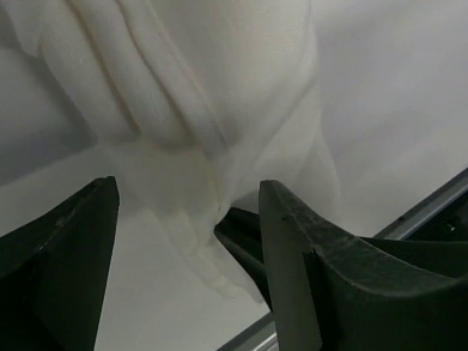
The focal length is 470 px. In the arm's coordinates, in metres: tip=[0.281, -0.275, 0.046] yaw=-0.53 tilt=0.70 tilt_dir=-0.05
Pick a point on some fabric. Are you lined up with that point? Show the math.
Fabric: at (174, 32)
Spot straight below the gripper: (146, 150)
Gap right in the picture: about 0.010 m
Gap up in the picture: about 0.043 m
Picture right, in the arm's axes = (cos(yaw), sin(yaw)) = (cos(-0.53), sin(-0.53)) = (0.863, -0.506)
Picture up, in the arm's axes = (-sin(yaw), cos(yaw)) = (0.506, 0.863)
Move = gap right * picture right + gap up * picture up = 0.010 * (0.863, -0.506) + 0.043 * (0.506, 0.863) = (0.030, 0.032) m
New position = tip + move = (0.281, -0.275) + (0.030, 0.032) = (0.311, -0.243) m
Distance to move = sqrt(0.030^2 + 0.032^2) = 0.044 m
Lined up (within 0.02 m)? 0.044 >= 0.02, so no
